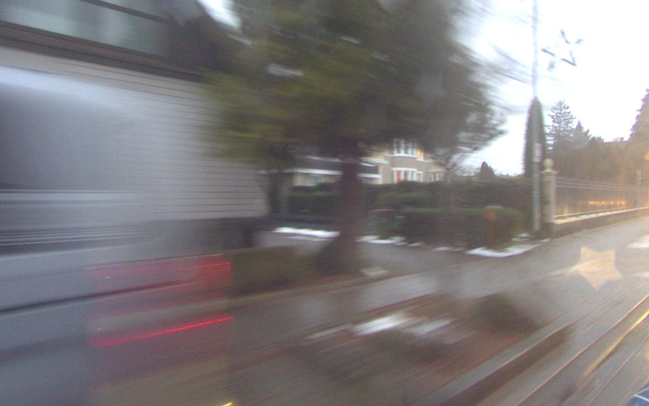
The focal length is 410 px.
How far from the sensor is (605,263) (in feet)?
29.2

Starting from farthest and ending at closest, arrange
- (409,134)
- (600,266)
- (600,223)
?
(600,223) > (600,266) > (409,134)

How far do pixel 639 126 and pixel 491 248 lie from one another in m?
58.9

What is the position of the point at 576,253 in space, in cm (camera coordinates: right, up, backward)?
(626, -120, -1033)

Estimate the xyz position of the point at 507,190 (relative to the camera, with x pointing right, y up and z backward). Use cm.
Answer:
(639, 42, -1446)

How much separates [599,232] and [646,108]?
170ft

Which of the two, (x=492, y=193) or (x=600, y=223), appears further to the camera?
(x=600, y=223)

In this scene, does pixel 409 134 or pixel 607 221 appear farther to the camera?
pixel 607 221

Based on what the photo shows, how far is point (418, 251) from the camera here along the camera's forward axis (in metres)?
10.2

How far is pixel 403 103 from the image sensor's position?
5291 mm

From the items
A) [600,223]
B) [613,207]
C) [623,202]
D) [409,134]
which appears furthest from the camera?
[623,202]

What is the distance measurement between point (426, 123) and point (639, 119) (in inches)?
2550

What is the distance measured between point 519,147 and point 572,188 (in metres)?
2.49

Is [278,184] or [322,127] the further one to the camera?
[278,184]

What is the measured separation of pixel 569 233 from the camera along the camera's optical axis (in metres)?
14.7

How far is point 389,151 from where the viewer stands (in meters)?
8.61

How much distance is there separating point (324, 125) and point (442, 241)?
23.8 feet

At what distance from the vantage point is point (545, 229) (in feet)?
45.5

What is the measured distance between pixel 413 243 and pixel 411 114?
7055 millimetres

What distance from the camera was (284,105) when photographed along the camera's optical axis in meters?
5.21

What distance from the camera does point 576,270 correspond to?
311 inches

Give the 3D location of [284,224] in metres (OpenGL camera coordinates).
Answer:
(-1.60, -0.80, -16.38)

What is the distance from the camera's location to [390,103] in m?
5.82
